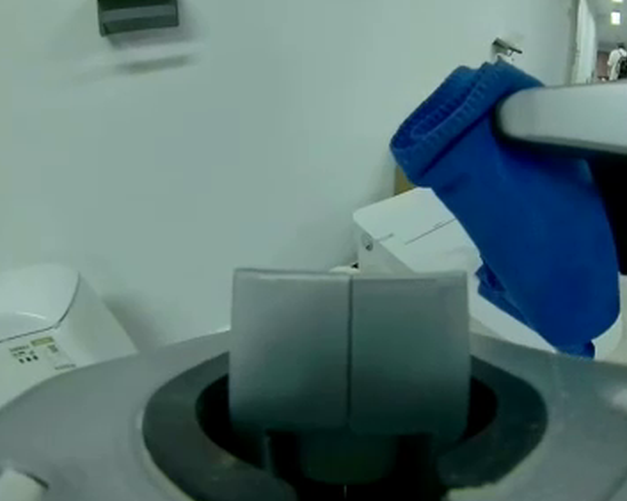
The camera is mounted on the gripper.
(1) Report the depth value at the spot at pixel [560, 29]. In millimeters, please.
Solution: The depth is 1532 millimeters.
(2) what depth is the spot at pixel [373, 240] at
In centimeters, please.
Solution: 67.3 centimeters from the camera.
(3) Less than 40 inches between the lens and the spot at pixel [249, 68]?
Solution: yes
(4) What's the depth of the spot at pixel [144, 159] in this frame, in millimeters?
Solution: It's 553 millimeters away.
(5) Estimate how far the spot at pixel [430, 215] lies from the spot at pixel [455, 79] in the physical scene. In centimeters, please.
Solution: Approximately 66.7 centimeters.
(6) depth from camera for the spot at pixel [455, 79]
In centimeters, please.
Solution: Its depth is about 10.1 centimeters.
